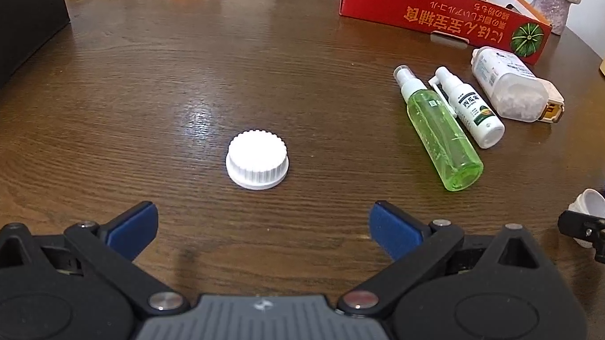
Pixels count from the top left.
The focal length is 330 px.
Is the width of the white ribbed cap above 8 cm? (yes/no)
No.
